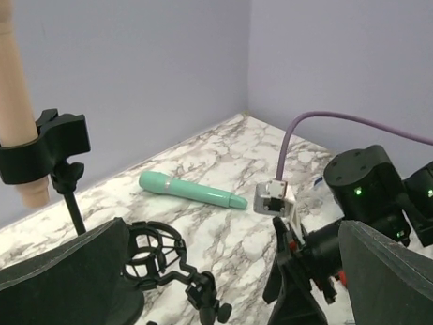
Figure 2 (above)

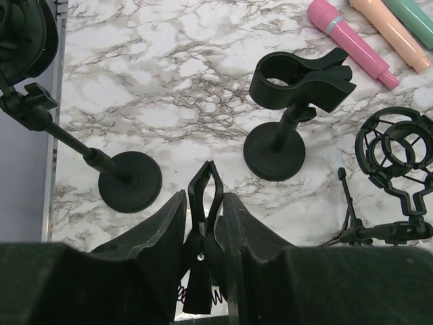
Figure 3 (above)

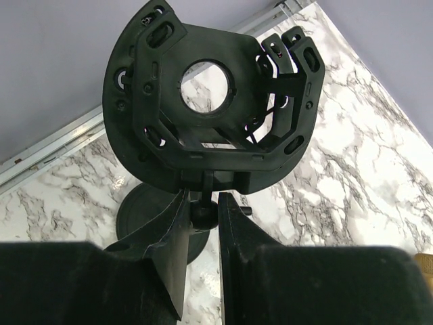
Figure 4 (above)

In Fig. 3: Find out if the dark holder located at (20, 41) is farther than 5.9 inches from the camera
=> Yes
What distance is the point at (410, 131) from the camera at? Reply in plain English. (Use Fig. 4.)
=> Close to 20.0 inches.
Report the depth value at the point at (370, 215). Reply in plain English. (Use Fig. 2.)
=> 14.7 inches.
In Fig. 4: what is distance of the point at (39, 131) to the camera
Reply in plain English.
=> It's roughly 11.9 inches from the lens.
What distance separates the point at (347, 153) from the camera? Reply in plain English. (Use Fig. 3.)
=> Depth: 18.8 inches.
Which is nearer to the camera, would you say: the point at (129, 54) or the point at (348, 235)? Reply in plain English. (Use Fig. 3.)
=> The nearer one is the point at (348, 235).
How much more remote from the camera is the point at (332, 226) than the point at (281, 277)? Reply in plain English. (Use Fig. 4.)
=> 14.4 inches behind.
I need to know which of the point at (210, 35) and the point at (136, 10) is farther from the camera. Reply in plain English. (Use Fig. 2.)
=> The point at (210, 35) is the more distant one.
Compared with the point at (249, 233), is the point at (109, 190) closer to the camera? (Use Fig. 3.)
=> No
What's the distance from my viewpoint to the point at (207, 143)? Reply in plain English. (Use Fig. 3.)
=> I'd estimate 19.2 inches.
